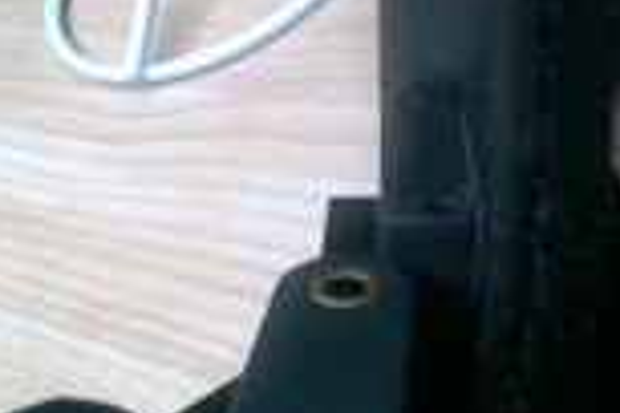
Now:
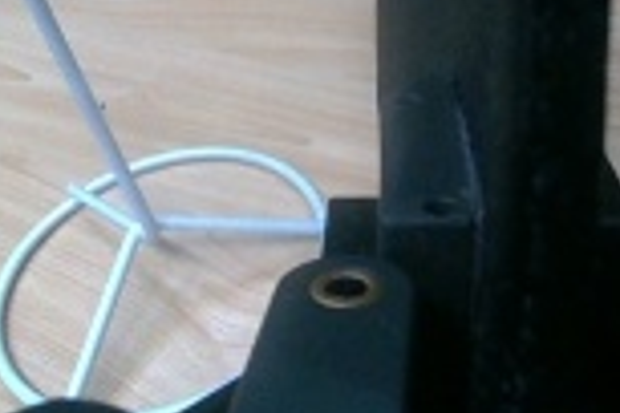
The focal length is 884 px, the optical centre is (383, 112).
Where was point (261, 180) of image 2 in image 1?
out of view
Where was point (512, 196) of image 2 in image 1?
on the gripper
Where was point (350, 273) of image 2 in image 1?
on the gripper
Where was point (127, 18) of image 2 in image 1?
out of view
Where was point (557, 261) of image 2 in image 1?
on the gripper
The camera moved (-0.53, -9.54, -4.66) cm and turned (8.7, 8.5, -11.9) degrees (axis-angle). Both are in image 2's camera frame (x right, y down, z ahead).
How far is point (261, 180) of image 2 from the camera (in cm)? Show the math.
Same point in image 1: out of view, so can't triangulate
Depth ≈ 38.3 cm
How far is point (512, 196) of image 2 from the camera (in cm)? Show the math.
Same point in image 1: it moves with the camera, so can't triangulate
Depth ≈ 6.0 cm
